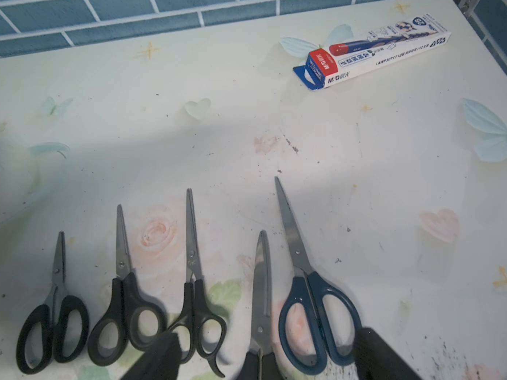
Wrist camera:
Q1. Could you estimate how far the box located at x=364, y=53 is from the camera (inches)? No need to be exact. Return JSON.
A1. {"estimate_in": 13}

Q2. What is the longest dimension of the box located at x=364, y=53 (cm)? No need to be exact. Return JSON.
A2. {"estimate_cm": 21}

